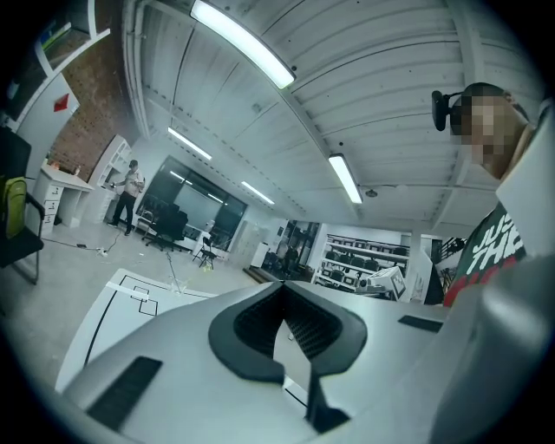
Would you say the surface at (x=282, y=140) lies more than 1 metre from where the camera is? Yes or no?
yes

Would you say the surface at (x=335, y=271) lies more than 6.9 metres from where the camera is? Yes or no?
no

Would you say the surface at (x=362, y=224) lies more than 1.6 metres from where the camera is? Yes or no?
yes

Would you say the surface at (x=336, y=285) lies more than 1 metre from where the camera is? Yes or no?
yes

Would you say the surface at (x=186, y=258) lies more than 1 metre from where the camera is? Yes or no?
yes

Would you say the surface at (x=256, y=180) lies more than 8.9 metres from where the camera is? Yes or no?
no

